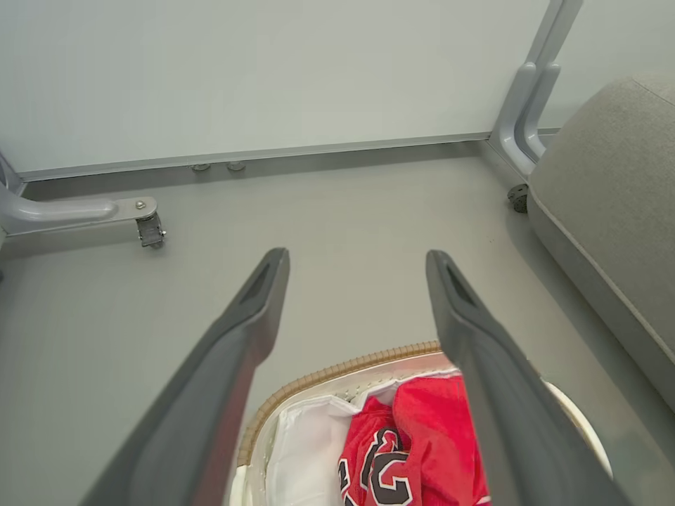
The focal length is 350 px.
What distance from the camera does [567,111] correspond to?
0.78 metres

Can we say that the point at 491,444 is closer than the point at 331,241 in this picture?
Yes

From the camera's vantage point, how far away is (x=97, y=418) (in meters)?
0.43

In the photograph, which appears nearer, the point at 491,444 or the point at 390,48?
the point at 491,444

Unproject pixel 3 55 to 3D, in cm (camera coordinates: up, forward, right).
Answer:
(26.4, 43.3, -44.8)

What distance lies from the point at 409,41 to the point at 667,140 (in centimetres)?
39.9

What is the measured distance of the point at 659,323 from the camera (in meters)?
0.41

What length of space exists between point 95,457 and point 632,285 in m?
0.70

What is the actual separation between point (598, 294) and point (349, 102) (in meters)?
0.52

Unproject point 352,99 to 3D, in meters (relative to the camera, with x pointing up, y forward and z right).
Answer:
(0.284, 0.620, 0.029)

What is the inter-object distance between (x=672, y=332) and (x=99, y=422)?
71.0cm

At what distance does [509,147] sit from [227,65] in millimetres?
593

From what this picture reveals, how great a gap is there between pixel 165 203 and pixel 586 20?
885mm

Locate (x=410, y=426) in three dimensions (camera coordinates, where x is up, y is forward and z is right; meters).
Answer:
(-0.152, 0.300, 0.064)

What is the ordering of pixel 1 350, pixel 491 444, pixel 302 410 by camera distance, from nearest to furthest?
pixel 491 444, pixel 302 410, pixel 1 350

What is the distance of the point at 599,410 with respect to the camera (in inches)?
18.36

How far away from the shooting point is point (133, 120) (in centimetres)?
54.9

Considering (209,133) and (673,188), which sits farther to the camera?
(209,133)

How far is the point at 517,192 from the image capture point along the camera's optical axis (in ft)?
2.29

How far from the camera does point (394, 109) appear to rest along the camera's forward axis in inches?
25.96

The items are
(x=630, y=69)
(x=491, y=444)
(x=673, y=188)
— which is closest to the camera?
(x=491, y=444)

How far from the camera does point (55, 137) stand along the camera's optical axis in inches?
21.09

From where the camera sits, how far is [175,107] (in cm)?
55.0
